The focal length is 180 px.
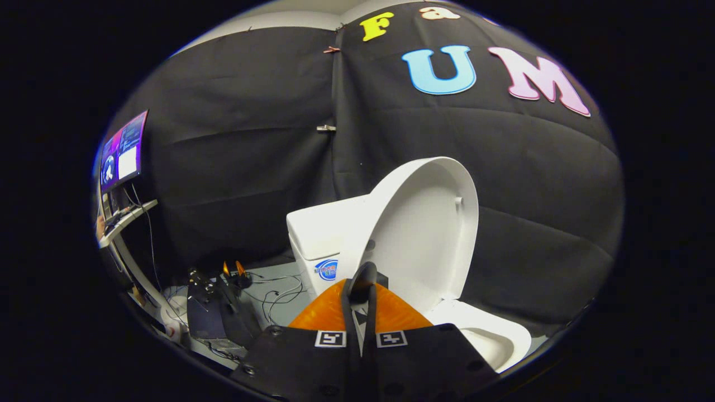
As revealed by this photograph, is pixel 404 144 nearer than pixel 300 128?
Yes

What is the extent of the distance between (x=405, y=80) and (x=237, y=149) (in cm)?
92.6

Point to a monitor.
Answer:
[124,151]

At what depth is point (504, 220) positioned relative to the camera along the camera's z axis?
0.477 m

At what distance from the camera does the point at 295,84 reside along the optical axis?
30.69 inches

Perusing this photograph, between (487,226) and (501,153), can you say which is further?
(487,226)

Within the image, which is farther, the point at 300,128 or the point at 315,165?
the point at 315,165

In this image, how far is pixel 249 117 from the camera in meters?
0.726

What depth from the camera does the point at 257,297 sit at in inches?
31.81

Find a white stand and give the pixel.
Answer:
(128, 218)

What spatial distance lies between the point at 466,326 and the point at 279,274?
1054mm

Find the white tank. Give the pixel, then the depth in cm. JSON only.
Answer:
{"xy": [315, 231], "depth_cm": 22.6}

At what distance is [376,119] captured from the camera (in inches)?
33.09

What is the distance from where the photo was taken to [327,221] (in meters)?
0.246

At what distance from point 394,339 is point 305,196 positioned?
41.85 inches

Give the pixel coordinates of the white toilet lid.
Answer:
[430,234]

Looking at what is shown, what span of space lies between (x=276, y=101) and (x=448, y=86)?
0.868 m

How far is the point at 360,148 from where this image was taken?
1009 millimetres

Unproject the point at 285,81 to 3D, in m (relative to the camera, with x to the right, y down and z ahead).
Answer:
(-0.442, -0.841, 0.740)

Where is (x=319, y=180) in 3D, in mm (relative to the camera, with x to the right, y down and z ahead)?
(-257, -192, 1068)

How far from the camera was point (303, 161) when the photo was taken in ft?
3.208
